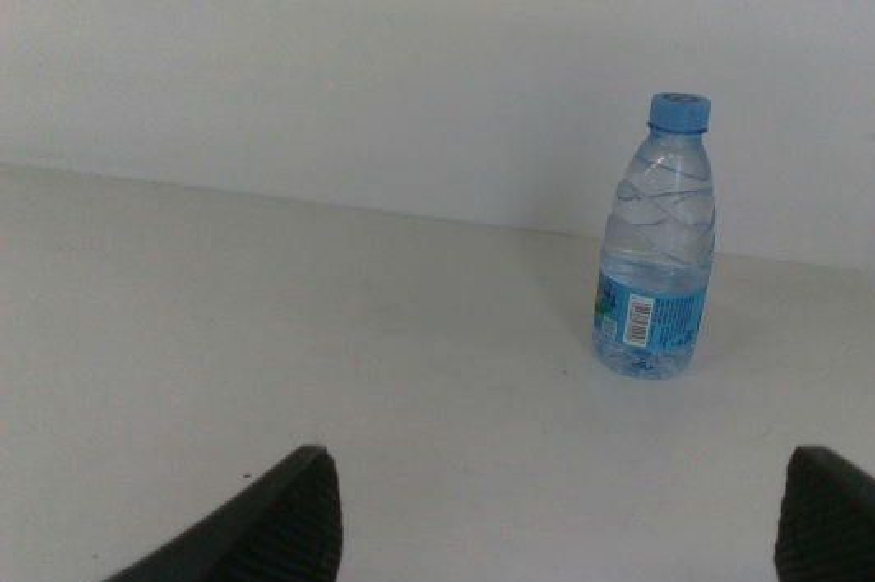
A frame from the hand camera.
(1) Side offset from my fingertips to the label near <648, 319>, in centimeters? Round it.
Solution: right: 7 cm
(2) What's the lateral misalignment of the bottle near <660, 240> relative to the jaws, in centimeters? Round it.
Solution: right: 7 cm
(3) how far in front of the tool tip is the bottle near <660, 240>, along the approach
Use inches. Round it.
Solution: 12 in
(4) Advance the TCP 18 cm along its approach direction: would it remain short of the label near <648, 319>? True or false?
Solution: true
